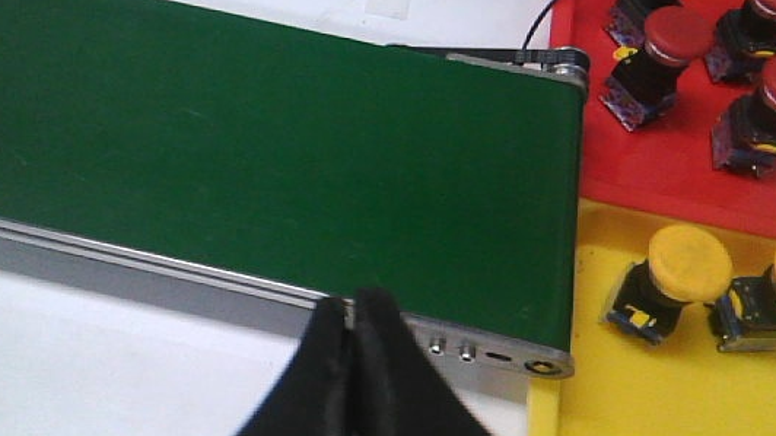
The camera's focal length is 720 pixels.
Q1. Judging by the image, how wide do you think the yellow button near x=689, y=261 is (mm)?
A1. 36 mm

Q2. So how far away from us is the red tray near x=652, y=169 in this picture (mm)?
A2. 444 mm

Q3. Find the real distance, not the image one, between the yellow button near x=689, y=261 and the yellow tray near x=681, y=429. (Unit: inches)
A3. 3.8 in

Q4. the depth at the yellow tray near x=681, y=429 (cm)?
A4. 36.3 cm

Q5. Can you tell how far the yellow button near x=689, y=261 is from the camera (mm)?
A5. 328 mm

